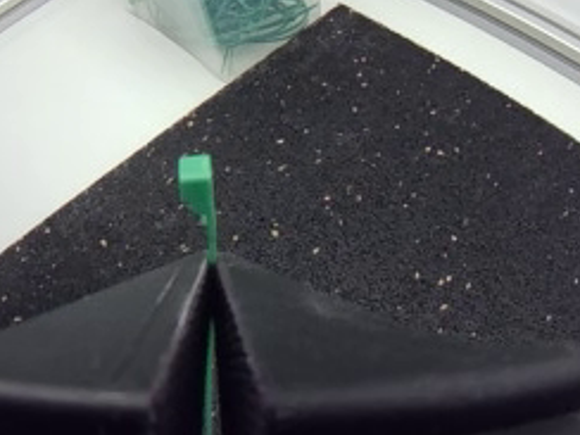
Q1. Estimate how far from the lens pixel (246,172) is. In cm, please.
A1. 46.4

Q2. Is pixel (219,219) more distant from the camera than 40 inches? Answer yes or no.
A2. No

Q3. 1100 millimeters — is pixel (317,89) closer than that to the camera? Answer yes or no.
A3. Yes

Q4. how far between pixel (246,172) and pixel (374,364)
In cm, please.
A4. 42.1

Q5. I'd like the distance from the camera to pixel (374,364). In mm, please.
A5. 49

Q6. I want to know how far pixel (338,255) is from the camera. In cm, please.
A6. 41.7

